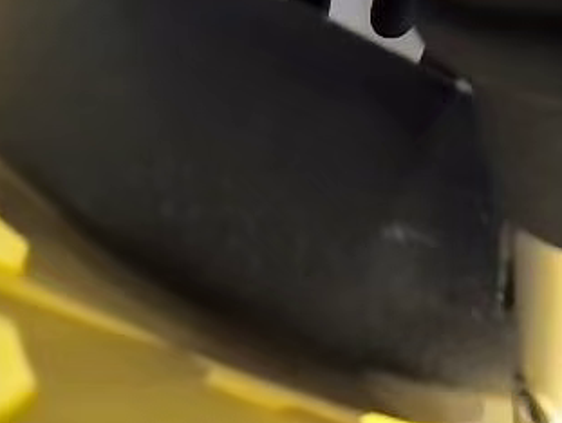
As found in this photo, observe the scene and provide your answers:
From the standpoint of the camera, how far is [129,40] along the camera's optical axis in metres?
0.090

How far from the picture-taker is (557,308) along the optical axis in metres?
0.074

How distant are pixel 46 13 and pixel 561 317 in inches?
3.58

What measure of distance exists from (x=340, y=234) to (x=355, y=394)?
3.5 centimetres

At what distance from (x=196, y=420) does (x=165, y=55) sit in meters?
0.059

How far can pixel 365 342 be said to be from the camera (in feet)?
0.356

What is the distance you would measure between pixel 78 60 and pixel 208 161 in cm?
2.9

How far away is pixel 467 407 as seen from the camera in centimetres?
11.5

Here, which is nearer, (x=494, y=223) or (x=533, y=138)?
(x=533, y=138)

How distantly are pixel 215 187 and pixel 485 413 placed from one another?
2.67 inches

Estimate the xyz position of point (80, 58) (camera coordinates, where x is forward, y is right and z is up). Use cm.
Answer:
(9.5, -3.5, 2.6)

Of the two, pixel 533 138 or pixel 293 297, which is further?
pixel 293 297

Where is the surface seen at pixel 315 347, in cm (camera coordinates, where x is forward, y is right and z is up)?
(11.1, 0.6, -2.6)

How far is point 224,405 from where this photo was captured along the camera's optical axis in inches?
3.83

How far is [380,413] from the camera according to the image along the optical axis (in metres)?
0.114

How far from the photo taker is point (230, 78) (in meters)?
0.090

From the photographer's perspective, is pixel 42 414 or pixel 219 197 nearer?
pixel 42 414

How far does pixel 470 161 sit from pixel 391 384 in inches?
1.90

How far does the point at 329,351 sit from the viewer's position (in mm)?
111

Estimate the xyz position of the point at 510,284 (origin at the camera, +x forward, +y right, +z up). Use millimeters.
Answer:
(80, 31, -10)

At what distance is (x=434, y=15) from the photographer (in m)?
0.065
